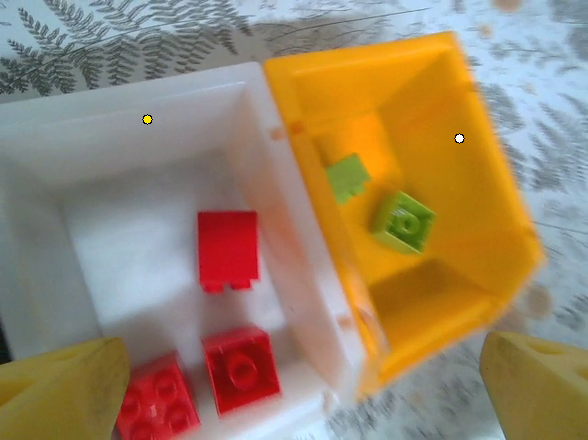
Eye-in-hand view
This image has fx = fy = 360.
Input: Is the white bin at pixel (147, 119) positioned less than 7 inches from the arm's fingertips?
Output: yes
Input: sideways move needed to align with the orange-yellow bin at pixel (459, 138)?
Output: 3.7 inches to the right
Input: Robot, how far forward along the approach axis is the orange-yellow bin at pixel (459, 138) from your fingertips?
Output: 5.6 inches
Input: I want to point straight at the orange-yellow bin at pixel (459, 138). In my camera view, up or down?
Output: up
